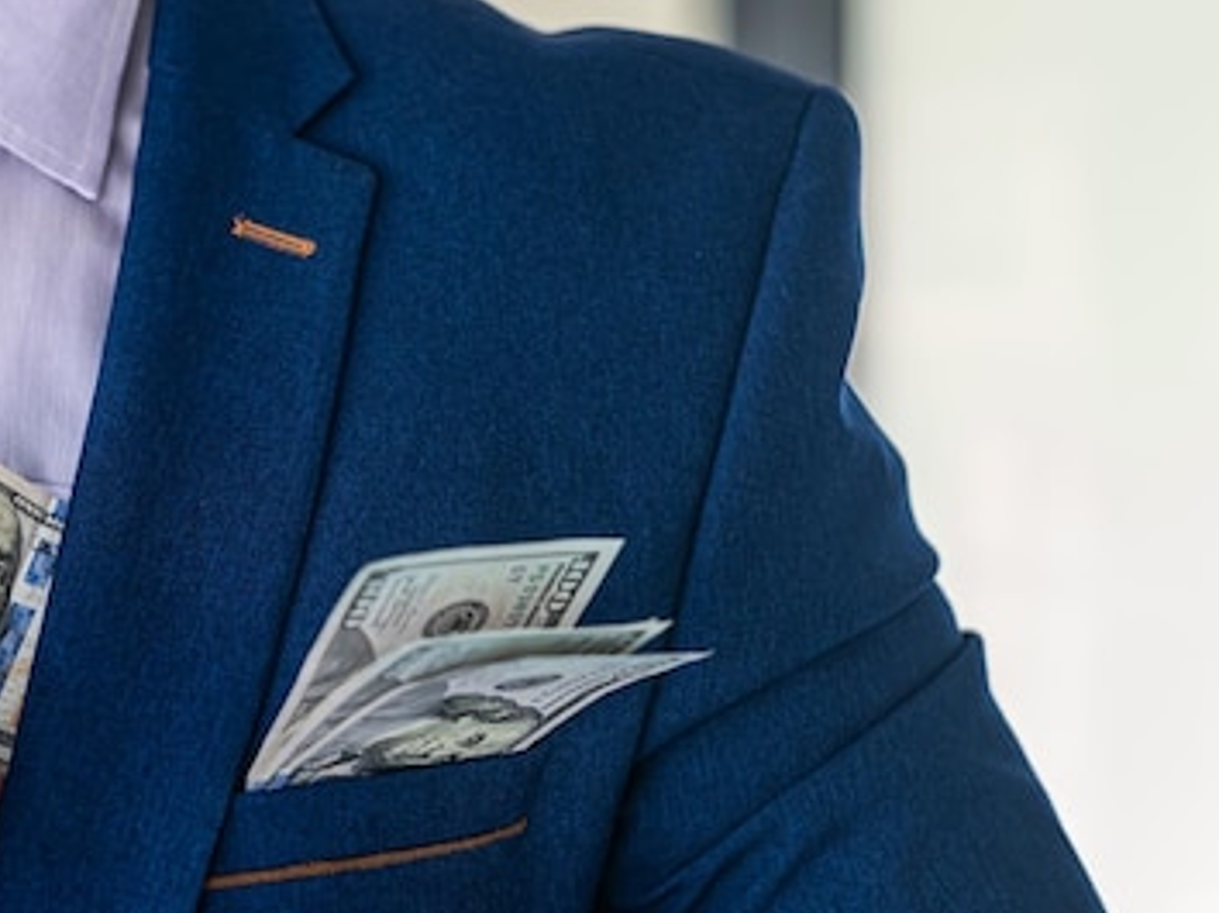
Input: Depth of the hundred dollar bill located at (456, 711) from the viewer, in cm? Roughly is fine.
Output: 90 cm
